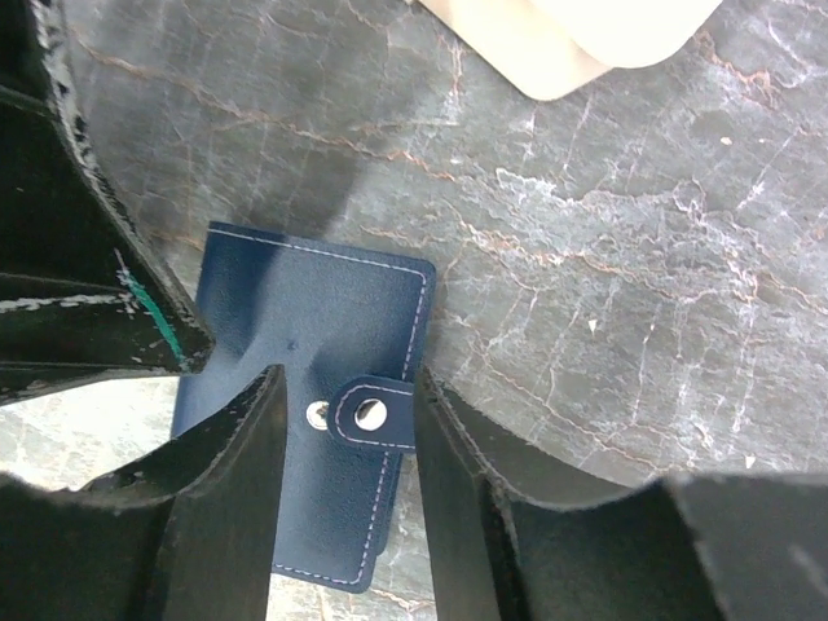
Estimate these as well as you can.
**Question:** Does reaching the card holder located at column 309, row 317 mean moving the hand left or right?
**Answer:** left

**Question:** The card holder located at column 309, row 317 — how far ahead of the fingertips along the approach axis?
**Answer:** approximately 29 mm

